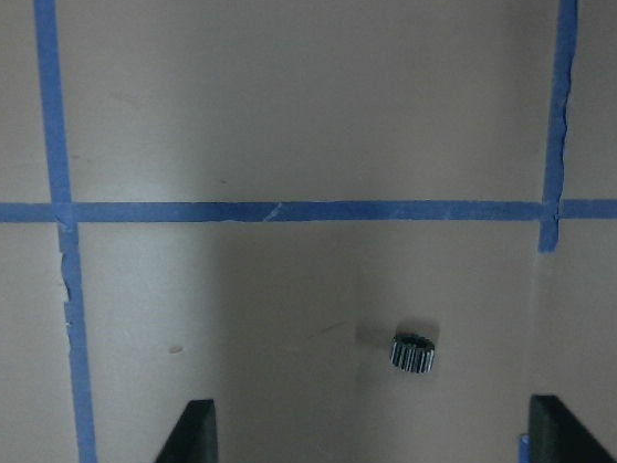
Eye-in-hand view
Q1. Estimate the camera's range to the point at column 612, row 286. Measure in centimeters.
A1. 25.8 centimeters.

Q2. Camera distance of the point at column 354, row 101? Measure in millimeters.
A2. 243 millimeters.

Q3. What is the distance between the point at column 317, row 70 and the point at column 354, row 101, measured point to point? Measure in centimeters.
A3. 2.2 centimeters.

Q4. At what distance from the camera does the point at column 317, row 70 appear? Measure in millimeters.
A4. 241 millimeters.

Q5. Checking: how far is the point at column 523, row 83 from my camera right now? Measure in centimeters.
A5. 23.9 centimeters.

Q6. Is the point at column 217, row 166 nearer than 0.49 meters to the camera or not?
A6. Yes.

